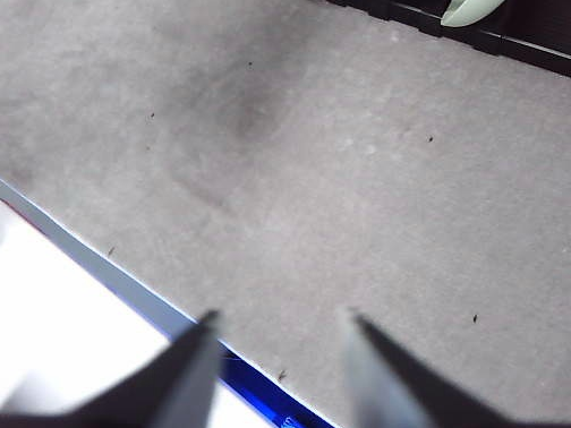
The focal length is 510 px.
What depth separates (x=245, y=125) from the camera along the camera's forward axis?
0.528 m

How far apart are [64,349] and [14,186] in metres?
0.210

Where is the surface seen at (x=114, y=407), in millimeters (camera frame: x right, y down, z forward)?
(-27, 31, 81)

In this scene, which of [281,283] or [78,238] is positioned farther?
[78,238]

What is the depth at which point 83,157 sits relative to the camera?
1.877 feet

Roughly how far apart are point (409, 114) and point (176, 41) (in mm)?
290

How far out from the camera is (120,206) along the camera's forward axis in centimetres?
53.4

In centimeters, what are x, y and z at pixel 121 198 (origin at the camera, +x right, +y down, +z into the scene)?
(-17.1, -1.6, 53.7)

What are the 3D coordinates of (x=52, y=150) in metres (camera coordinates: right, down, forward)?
(-0.266, -0.073, 0.589)

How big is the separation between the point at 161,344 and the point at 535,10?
0.461 m

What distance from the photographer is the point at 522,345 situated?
383 millimetres

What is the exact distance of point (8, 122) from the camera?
0.626 metres

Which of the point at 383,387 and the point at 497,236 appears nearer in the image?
the point at 383,387

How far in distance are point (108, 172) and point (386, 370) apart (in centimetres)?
51.1

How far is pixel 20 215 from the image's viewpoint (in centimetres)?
57.1

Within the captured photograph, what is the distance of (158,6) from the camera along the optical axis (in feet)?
2.061

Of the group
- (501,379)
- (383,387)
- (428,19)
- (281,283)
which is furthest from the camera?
(428,19)

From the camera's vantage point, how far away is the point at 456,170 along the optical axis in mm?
449

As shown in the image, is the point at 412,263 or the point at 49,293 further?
the point at 49,293

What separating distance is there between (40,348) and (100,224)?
0.132 m

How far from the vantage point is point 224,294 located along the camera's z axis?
466 millimetres

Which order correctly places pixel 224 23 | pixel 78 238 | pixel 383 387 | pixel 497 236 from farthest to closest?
pixel 224 23, pixel 78 238, pixel 497 236, pixel 383 387

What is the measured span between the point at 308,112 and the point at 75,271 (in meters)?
0.285
